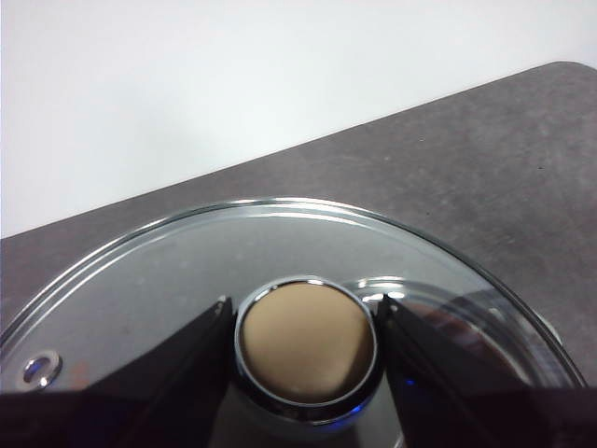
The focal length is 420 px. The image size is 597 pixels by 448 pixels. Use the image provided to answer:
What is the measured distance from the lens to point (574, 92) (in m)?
0.852

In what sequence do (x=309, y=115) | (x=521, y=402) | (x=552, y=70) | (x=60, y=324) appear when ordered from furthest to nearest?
(x=552, y=70), (x=309, y=115), (x=60, y=324), (x=521, y=402)

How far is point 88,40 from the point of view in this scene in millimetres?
586

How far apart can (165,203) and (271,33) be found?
0.336m

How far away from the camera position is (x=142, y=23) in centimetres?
60.1

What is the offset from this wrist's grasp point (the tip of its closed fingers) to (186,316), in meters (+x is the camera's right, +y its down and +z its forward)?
(-0.050, 0.012, 0.044)

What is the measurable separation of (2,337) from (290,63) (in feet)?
2.127

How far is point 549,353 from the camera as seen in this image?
158 millimetres

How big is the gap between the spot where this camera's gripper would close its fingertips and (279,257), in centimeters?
6.5

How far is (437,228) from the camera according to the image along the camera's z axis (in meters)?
0.622

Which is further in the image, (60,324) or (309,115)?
(309,115)

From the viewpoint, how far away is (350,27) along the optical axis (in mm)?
726

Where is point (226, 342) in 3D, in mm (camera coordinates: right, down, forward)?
(-22, 32, 115)

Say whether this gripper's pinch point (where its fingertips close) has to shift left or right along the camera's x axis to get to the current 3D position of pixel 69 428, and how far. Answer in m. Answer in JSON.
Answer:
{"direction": "left", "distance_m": 0.029}

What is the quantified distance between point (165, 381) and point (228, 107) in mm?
691

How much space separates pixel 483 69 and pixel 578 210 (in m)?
0.410

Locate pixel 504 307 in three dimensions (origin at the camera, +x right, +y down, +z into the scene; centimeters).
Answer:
(8.1, 3.4, 17.3)

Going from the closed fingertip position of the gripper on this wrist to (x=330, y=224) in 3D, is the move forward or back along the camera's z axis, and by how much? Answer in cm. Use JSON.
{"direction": "forward", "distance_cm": 7.4}

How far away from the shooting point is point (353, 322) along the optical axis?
0.114 metres

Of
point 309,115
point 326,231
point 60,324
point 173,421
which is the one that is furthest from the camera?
point 309,115

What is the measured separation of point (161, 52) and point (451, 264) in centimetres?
59.1

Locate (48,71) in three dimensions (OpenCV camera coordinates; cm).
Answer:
(-35.5, -21.2, 58.8)

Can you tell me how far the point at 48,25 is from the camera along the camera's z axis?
55.6 centimetres

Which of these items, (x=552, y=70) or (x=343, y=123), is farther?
(x=552, y=70)

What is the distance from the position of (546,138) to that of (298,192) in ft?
1.468

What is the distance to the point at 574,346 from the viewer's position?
0.473 metres

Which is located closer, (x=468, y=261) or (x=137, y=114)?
(x=468, y=261)
